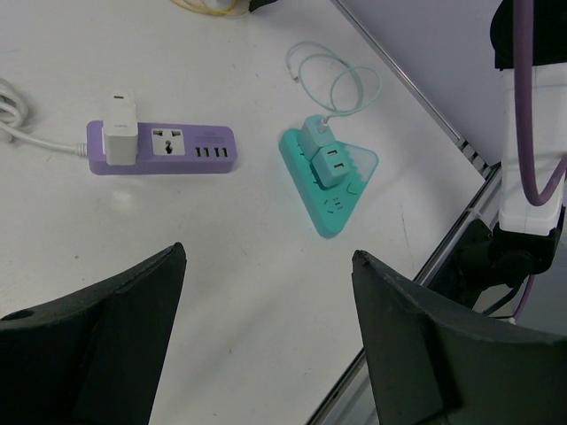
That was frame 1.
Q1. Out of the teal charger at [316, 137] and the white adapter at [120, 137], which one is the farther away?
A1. teal charger

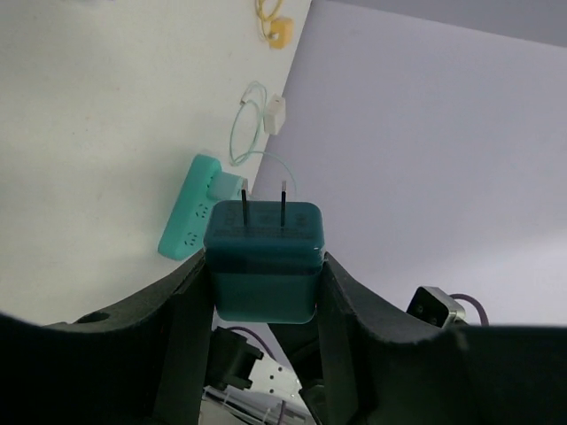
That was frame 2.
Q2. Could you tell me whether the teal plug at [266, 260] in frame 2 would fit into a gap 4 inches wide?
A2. Yes

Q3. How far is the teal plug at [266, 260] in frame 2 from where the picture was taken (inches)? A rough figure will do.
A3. 4

